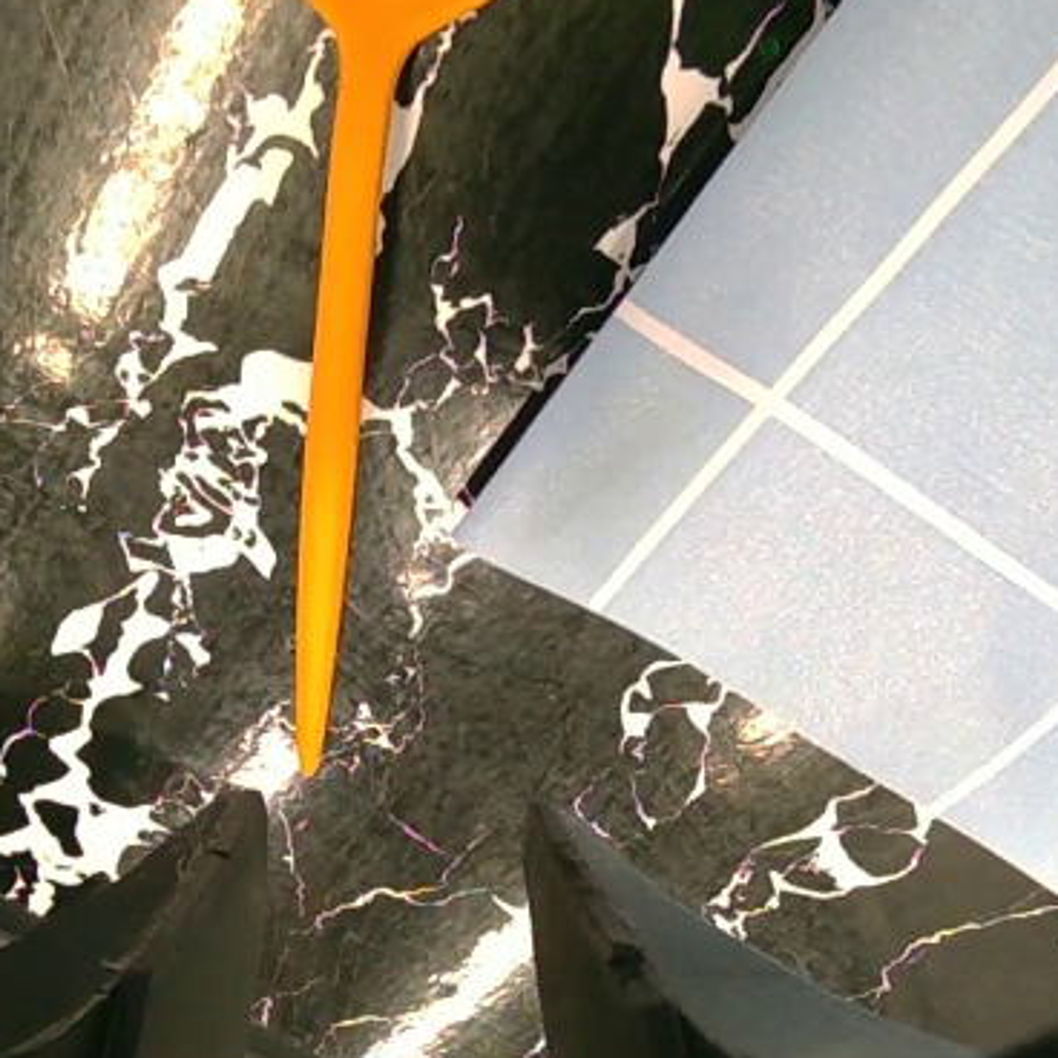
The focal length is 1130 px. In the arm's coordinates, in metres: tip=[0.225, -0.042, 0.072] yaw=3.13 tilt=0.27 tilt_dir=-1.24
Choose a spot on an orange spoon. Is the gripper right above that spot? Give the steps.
Orange spoon: at (369, 50)
Spot straight below the gripper: (434, 585)
Error right in the picture ~ -0.010 m
Error up in the picture ~ 0.085 m
Picture right, in the arm's axes = (cos(yaw), sin(yaw)) = (cos(3.13), sin(3.13)) = (-1.000, 0.012)
Picture up, in the arm's axes = (-sin(yaw), cos(yaw)) = (-0.012, -1.000)
Move = error right * picture right + error up * picture up = -0.010 * (-1.000, 0.012) + 0.085 * (-0.012, -1.000) = (0.009, -0.085) m
Target = tip + move = (0.225, -0.042) + (0.009, -0.085) = (0.234, -0.127) m
Distance to move = sqrt(0.009**2 + (-0.085)**2) = 0.085 m
Lined up (within 0.02 m)? 0.085 >= 0.02, so no
